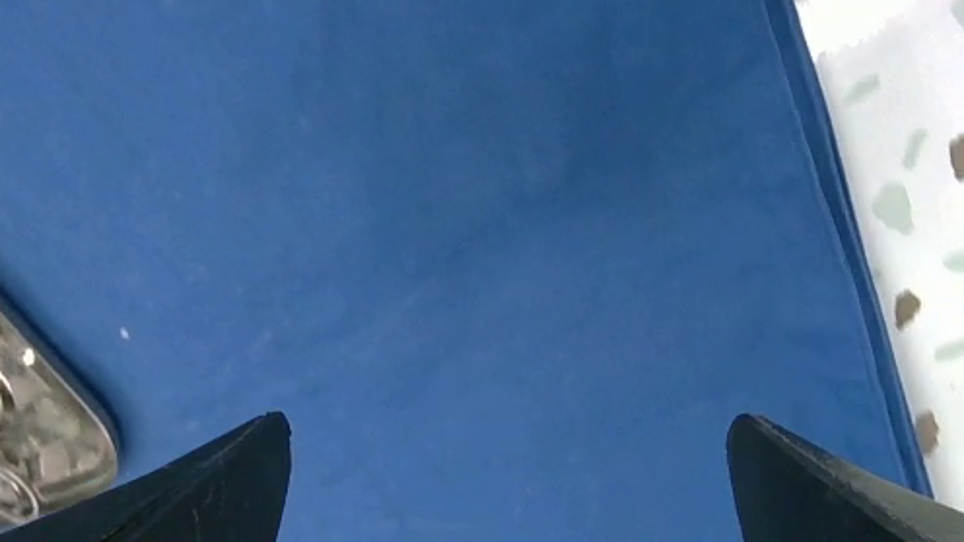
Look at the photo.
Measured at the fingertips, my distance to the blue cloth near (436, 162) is 95 millimeters.
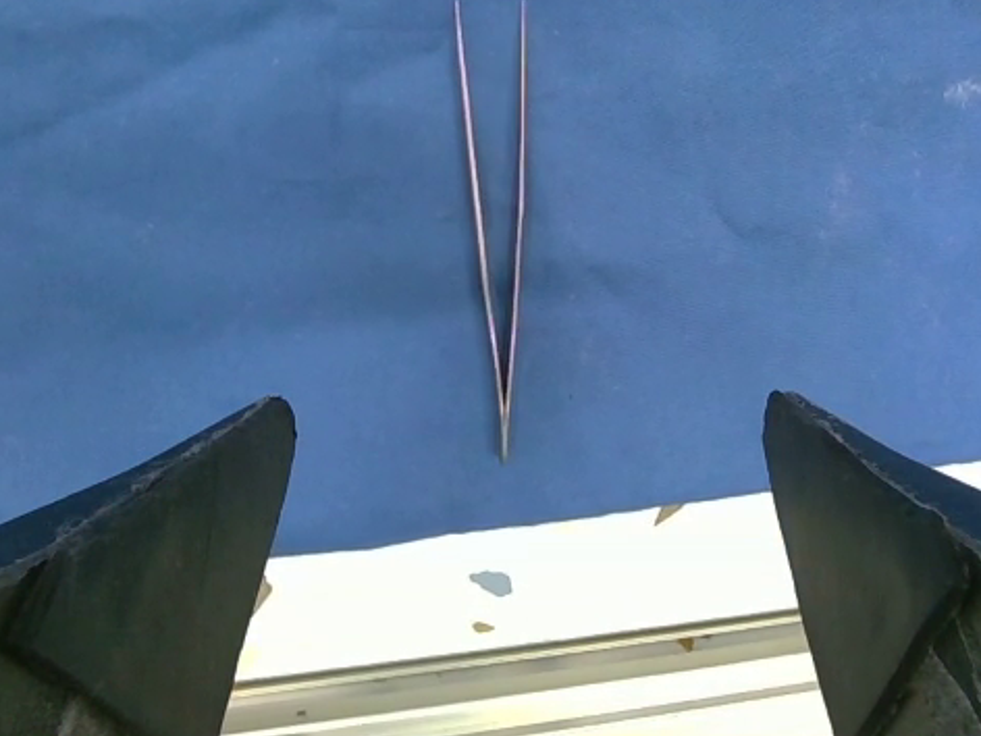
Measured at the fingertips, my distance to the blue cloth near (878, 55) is 157 millimeters.
